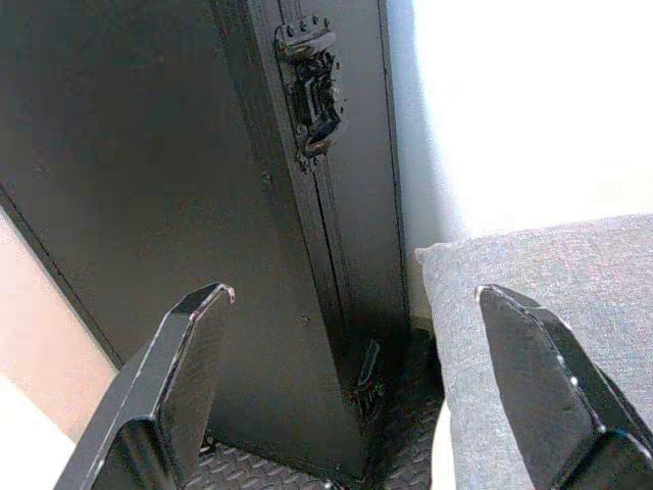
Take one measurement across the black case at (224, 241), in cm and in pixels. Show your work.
Physical span ≈ 54.2 cm
Opposite edges: (30, 241), (400, 241)
Span in pixels = 400 - 30 = 370 px
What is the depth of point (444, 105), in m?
0.581
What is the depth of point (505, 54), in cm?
50.8
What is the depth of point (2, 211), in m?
0.563
